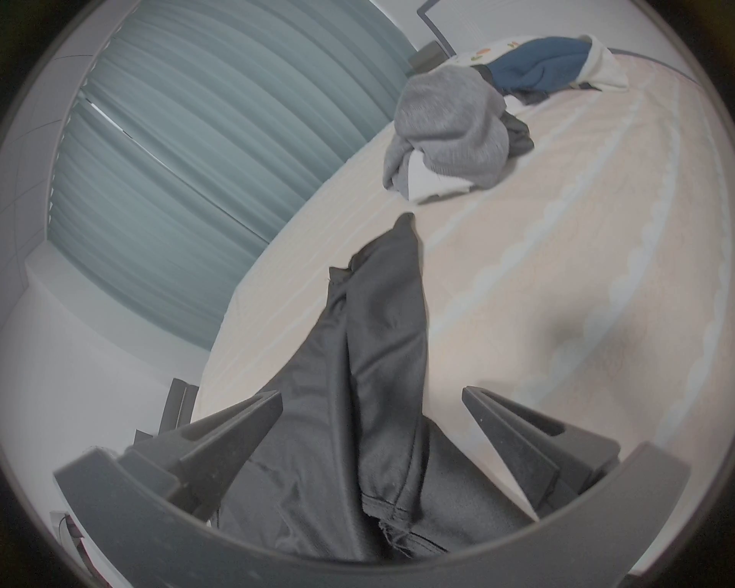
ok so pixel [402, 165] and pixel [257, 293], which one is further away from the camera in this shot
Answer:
Pixel [257, 293].
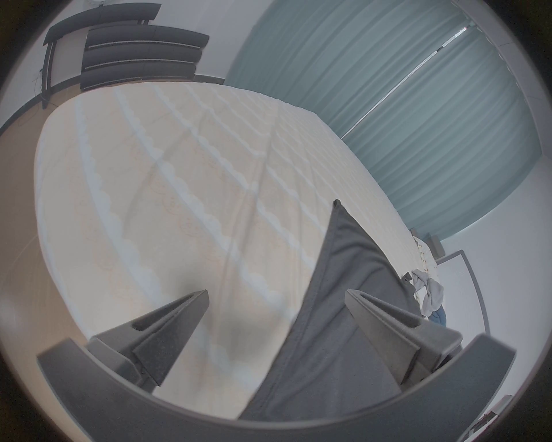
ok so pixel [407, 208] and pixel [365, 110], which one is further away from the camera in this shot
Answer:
Pixel [407, 208].
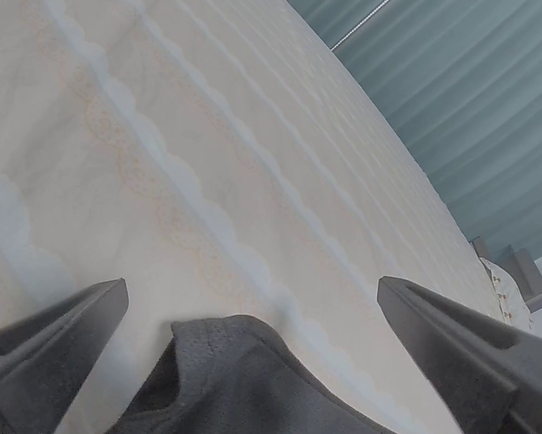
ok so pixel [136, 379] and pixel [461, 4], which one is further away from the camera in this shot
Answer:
Pixel [461, 4].
